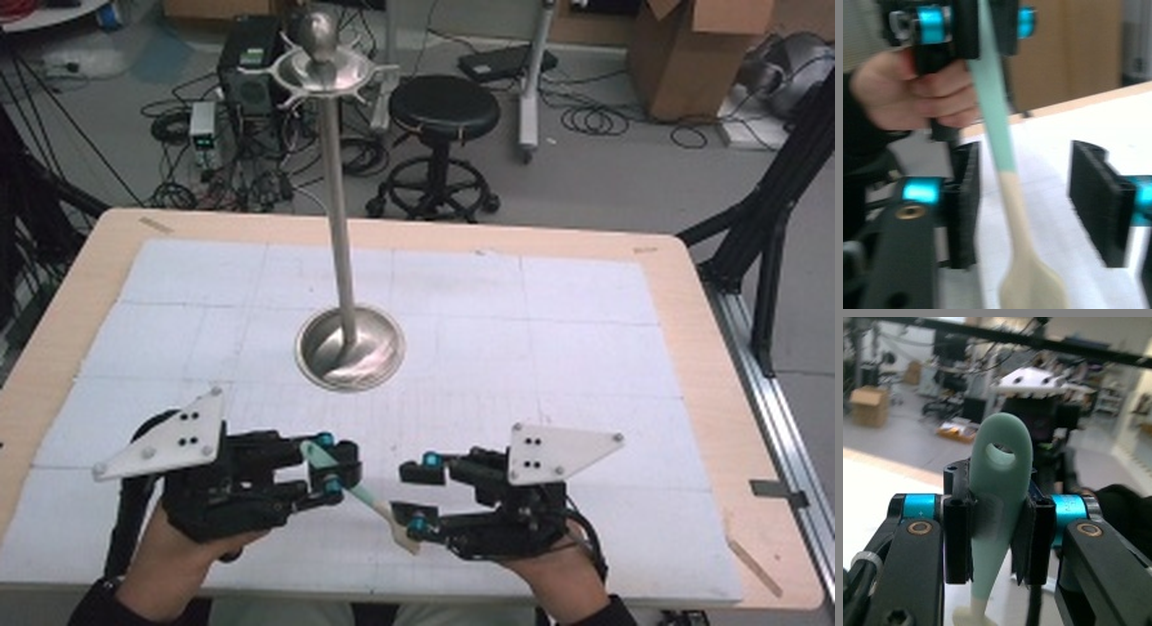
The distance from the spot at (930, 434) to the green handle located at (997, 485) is 3.02 meters.
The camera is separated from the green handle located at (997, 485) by 0.09 meters.
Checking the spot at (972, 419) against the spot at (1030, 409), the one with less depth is the spot at (1030, 409).
